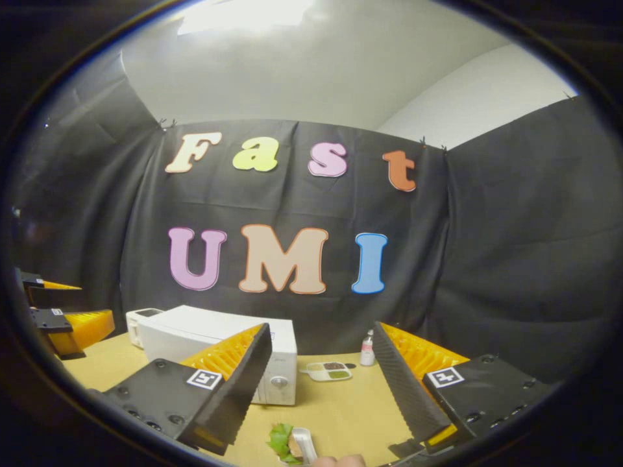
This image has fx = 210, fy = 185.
1. Checking: how far is the compartment dish at x=329, y=370 from my camera right now? Use m. Digits only.
0.633
2. Which of the surface at x=311, y=199 and the surface at x=260, y=322 is the camera farther from?
surface at x=311, y=199
3. I need to know: is the spot at x=279, y=383 nearer the camera than the surface at x=315, y=316 is? Return a boolean.
true
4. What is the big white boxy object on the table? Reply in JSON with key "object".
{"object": "microwave"}
5. Which one's nearer, the surface at x=274, y=182 or the microwave at x=212, y=337?
microwave at x=212, y=337
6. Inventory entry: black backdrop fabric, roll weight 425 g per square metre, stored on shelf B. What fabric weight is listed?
425 g per square metre
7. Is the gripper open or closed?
The gripper is open.
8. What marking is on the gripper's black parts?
They have square black-and-white markers on them.
